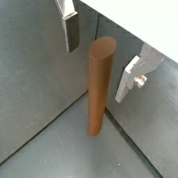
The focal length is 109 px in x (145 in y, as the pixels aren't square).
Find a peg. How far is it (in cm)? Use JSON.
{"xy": [98, 87], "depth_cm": 12.6}
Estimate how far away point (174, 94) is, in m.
0.175
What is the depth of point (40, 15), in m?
0.210
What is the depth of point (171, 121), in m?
0.175
